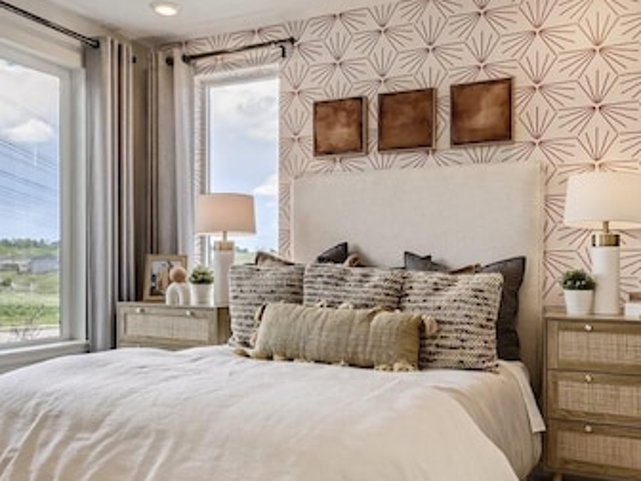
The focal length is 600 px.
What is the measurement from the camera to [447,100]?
11.4 ft

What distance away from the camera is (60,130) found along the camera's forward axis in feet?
13.3

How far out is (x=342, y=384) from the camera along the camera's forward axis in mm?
1967

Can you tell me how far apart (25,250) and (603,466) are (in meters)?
3.43

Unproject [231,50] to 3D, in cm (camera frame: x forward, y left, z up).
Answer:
(415, 59, 128)

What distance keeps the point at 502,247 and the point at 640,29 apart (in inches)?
51.6

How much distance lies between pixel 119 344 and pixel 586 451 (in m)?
2.85

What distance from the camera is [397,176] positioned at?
3.47m

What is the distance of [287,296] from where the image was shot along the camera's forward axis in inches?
121

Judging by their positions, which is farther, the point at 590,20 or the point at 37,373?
the point at 590,20

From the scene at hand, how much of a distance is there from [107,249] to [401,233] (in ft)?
6.33

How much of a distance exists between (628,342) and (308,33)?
2.67 m

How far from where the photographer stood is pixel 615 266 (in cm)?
269

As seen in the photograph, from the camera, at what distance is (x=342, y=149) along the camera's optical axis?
374 centimetres

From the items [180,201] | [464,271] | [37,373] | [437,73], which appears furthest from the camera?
[180,201]

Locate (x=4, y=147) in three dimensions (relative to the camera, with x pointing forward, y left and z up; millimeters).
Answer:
(3739, 1861, 545)

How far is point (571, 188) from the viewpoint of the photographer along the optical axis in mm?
2762

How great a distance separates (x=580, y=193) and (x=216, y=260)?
7.14ft

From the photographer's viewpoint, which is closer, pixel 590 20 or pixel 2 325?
pixel 590 20

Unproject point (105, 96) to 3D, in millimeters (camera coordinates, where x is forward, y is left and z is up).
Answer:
(4021, 1371, 926)

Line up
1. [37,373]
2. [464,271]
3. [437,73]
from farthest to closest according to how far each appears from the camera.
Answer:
[437,73] > [464,271] > [37,373]

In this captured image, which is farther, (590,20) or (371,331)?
(590,20)

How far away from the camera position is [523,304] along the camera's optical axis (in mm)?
3111
